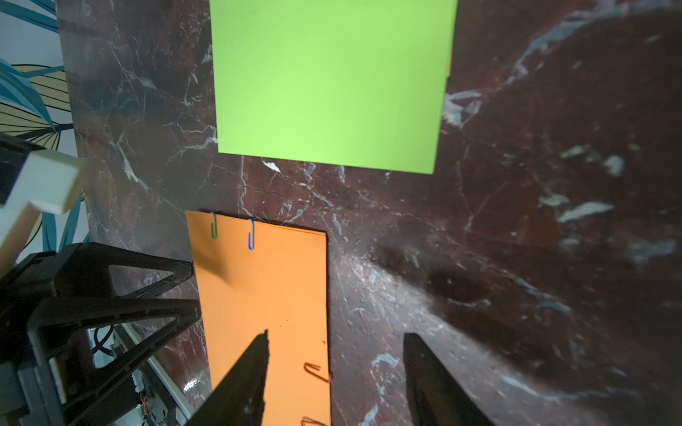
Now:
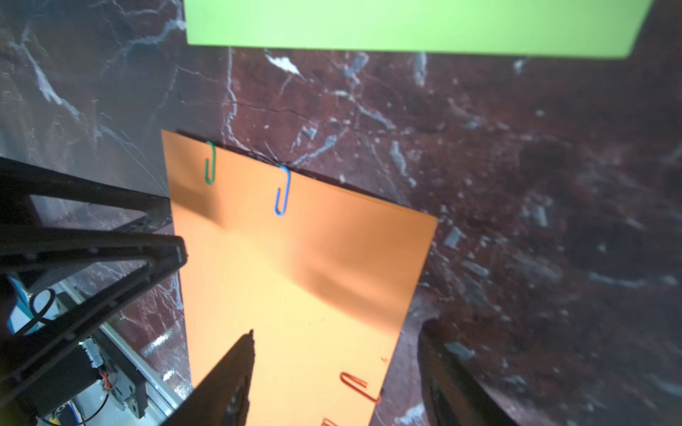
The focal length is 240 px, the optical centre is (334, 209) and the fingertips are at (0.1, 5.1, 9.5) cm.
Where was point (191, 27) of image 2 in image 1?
[220, 142]
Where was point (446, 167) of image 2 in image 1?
[362, 230]
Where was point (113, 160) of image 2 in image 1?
[168, 220]
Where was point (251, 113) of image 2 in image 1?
[255, 193]
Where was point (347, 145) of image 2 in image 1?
[309, 215]
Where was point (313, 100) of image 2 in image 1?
[289, 188]
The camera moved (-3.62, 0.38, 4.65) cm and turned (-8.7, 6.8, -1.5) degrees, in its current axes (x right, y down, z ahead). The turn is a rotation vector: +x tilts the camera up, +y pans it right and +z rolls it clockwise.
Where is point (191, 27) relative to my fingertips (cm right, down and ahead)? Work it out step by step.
Same point in image 1: (220, 142)
Lens distortion: small
Corrected for the turn = (220, 142) rotated by (8.7, -6.8, 1.5) degrees = (177, 90)
Shift in y = 90 - 27 = 63 px
Pixels from centre = 90 - 209 = -119 px
Depth = (focal length * move down - pixels from centre * move ahead) / shift = (240 * 0.38 - (-119) * 4.65) / 63 = (91.2 - (-553.35)) / 63 = 644.55 / 63 = 10.2 cm
Right of the camera ~ -6.1 cm
Down from the camera ~ -7.3 cm
Offset = (right, down, depth) - fingertips = (-6.1, -7.3, 10.2) - (0.1, 5.1, 9.5) = (-6.2, -12.4, 0.7) cm
Is that point where the fingertips would close? no
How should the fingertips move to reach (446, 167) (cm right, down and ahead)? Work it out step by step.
Same point in image 1: (362, 230)
Lens distortion: small
Corrected for the turn = (362, 230) rotated by (8.7, -6.8, 1.5) degrees = (333, 194)
Shift in x = 333 - 446 = -113 px
Pixels from centre = 333 - 334 = -1 px
Depth = (focal length * move right - pixels from centre * move ahead) / shift = (240 * (-3.62) - (-1) * 4.65) / (-113) = (-868.8 - (-4.65)) / (-113) = -864.15 / (-113) = 7.6 cm
Right of the camera = (x - centre x) * depth / focal length = (446 - 334) * 7.6 / 240 = 3.5 cm
Down from the camera = (y - centre y) * depth / focal length = (167 - 209) * 7.6 / 240 = -1.3 cm
Offset = (right, down, depth) - fingertips = (3.5, -1.3, 7.6) - (0.1, 5.1, 9.5) = (3.4, -6.4, -1.9) cm
Is that point where the fingertips would close? no
